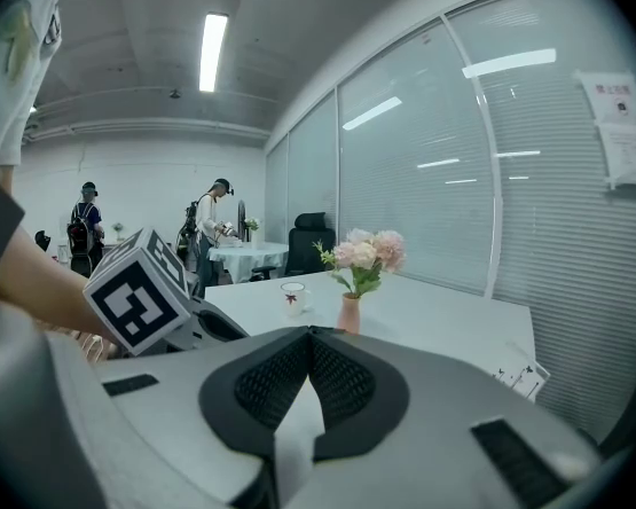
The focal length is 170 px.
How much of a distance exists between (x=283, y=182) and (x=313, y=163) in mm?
834

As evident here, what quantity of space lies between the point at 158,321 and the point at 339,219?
1.435 meters

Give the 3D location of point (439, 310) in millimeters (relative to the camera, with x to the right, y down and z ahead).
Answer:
(455, 214, 570)

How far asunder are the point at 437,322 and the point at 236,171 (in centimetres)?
357.8

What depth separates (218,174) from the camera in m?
2.730

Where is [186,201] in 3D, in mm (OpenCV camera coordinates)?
(-2367, -928, 2527)

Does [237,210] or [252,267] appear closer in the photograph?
[252,267]

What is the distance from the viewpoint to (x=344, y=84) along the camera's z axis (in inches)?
45.13

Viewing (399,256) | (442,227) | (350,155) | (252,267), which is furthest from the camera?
(252,267)

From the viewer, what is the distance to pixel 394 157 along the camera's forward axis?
3.101 ft

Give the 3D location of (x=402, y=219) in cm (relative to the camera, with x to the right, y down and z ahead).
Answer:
(51.3, -20.5, 97.5)

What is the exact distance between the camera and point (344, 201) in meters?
1.384

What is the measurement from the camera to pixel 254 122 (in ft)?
8.890

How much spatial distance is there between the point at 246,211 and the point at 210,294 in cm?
280.3

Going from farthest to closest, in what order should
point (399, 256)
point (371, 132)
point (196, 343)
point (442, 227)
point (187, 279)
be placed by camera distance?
point (371, 132) > point (442, 227) > point (399, 256) > point (187, 279) > point (196, 343)

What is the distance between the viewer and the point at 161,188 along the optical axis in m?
2.249

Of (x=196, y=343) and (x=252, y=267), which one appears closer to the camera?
(x=196, y=343)

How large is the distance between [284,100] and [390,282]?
119.61 inches

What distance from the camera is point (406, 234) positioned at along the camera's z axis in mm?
970

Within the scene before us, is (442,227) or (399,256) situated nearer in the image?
(399,256)

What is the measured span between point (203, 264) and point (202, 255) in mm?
111

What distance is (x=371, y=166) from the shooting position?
43.37 inches

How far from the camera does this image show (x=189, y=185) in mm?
2505
